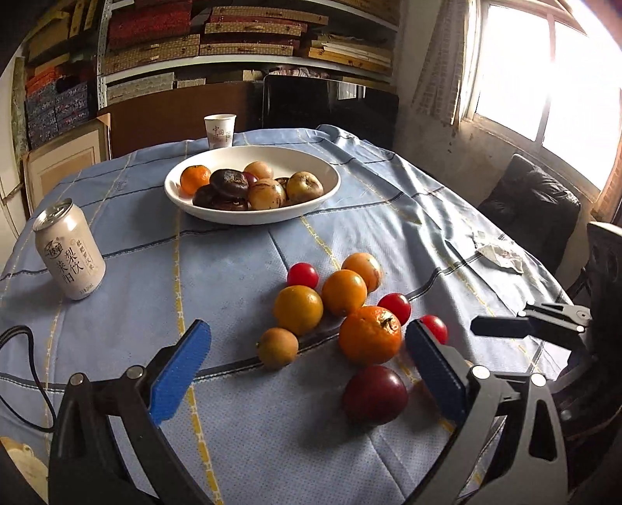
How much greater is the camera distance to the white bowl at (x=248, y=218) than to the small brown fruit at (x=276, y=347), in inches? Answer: ~3.6 inches
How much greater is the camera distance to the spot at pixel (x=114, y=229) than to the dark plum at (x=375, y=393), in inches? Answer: ~5.0 inches
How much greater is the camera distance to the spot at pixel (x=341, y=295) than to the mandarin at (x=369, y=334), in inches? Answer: ~1.2 inches
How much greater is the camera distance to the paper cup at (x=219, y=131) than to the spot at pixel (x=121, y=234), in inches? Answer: ~7.8 inches
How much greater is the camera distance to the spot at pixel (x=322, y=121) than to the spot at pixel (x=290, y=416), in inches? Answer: ~44.6 inches
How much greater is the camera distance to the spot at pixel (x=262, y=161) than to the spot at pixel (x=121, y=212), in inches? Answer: ~5.7 inches
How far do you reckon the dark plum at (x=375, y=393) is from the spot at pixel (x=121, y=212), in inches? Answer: ~15.1 inches
